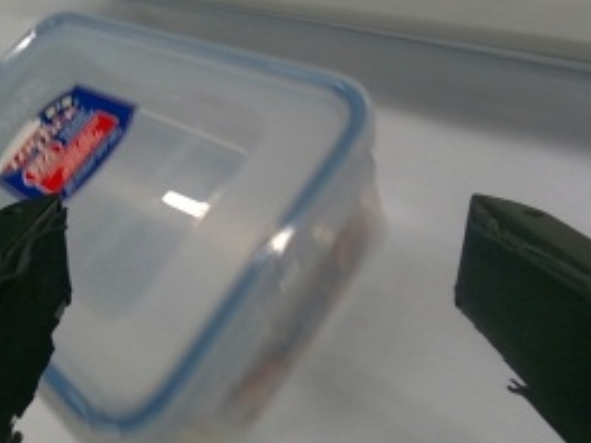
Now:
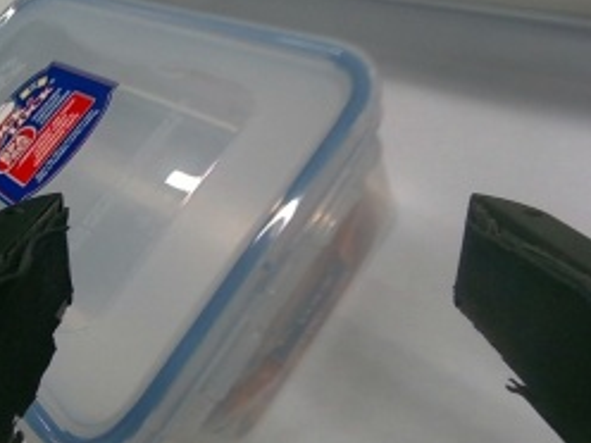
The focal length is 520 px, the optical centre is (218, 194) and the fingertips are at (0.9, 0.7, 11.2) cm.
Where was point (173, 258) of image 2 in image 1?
[191, 264]
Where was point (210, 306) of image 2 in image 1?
[226, 303]
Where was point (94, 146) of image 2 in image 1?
[118, 162]
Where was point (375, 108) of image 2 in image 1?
[370, 133]
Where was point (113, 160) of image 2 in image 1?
[135, 176]
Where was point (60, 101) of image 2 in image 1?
[86, 120]
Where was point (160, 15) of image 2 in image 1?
[177, 46]
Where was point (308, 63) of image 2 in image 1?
[311, 92]
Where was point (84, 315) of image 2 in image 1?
[111, 312]
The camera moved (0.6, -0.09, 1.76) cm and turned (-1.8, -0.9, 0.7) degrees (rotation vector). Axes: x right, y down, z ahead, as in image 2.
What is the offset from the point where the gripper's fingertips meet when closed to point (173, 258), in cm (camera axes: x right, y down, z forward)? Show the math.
Same point in image 1: (191, 264)
Lens distortion: small
With the camera's turn undone = (191, 264) rotated by (1.8, 0.9, -0.7) degrees = (200, 248)
Disparity in x = 200 − 173 = 27 px
Pixels from centre = 200 − 218 = -18 px
Depth = (focal length × move right − pixels from centre × move ahead) ÷ disparity = (520 × 0.6 − (-18) × 1.76) ÷ 27 = (312 − (-31.68)) ÷ 27 = 343.68 ÷ 27 = 12.7 cm
Right of the camera = (x − centre x) × depth ÷ focal length = (173 − 218) × 12.7 ÷ 520 = -1.1 cm
Down from the camera = (y − centre y) × depth ÷ focal length = (258 − 194) × 12.7 ÷ 520 = 1.6 cm
Offset = (right, down, depth) − fingertips = (-1.1, 1.6, 12.7) − (0.9, 0.7, 11.2) = (-2.0, 0.9, 1.5) cm
Between the fingers? maybe
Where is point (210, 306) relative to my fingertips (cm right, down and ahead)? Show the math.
Same point in image 1: (226, 303)
Lens distortion: small
With the camera's turn undone = (226, 303) rotated by (1.8, 0.9, -0.7) degrees = (235, 286)
Disparity in x = 235 − 210 = 25 px
Pixels from centre = 235 − 218 = 17 px
Depth = (focal length × move right − pixels from centre × move ahead) ÷ disparity = (520 × 0.6 − 17 × 1.76) ÷ 25 = (312 − 29.92) ÷ 25 = 282.08 ÷ 25 = 11.3 cm
Right of the camera = (x − centre x) × depth ÷ focal length = (210 − 218) × 11.3 ÷ 520 = -0.2 cm
Down from the camera = (y − centre y) × depth ÷ focal length = (306 − 194) × 11.3 ÷ 520 = 2.4 cm
Offset = (right, down, depth) − fingertips = (-0.2, 2.4, 11.3) − (0.9, 0.7, 11.2) = (-1.1, 1.7, 0.1) cm
Between the fingers? maybe
